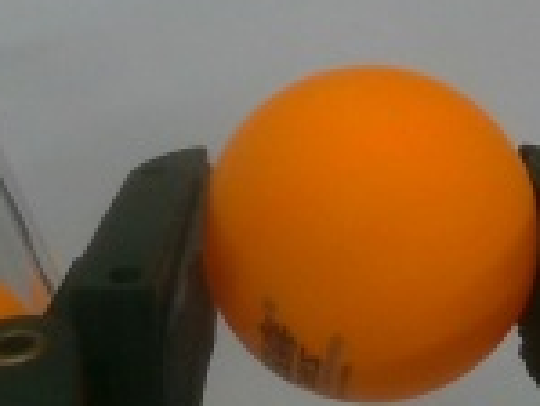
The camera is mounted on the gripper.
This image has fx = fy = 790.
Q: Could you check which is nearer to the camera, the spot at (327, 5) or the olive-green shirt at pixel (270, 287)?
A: Not in the image
